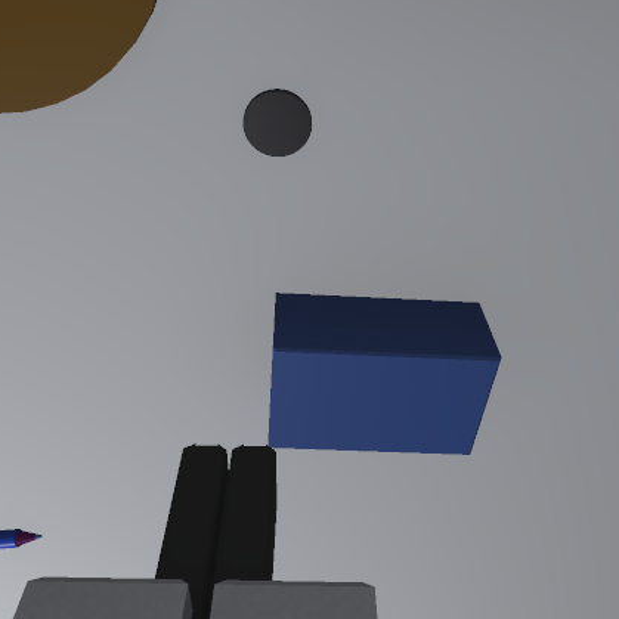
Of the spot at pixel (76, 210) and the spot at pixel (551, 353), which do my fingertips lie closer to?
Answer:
the spot at pixel (76, 210)
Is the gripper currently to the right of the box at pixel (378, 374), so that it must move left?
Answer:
no
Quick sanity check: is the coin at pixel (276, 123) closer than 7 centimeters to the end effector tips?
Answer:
no
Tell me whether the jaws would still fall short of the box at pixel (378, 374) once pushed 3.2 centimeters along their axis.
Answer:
yes
